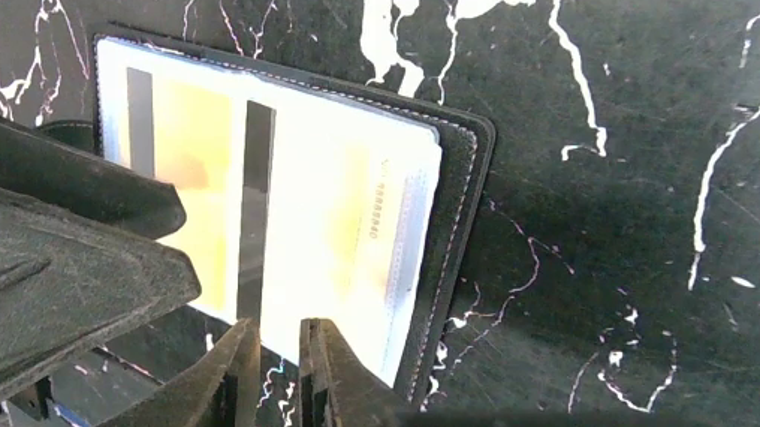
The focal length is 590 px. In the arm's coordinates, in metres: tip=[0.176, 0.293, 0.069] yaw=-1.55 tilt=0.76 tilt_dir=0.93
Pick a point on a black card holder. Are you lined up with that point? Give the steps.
Black card holder: at (467, 137)
Where the gripper would land if it went straight down: (364, 269)
Error right in the image ≈ 0.024 m
Error up in the image ≈ 0.042 m
Image right, in the arm's axes = (cos(yaw), sin(yaw)) = (cos(-1.55), sin(-1.55)) = (0.021, -1.000)
Image up, in the arm's axes = (-sin(yaw), cos(yaw)) = (1.000, 0.021)
Move = error right × image right + error up × image up = 0.024 × (0.021, -1.000) + 0.042 × (1.000, 0.021) = (0.043, -0.023) m
Goal = tip + move = (0.176, 0.293) + (0.043, -0.023) = (0.219, 0.270) m
Length of the move = √(0.043² + (-0.023)²) = 0.049 m
Lined up (within 0.02 m)? 0.049 ≥ 0.02, so no
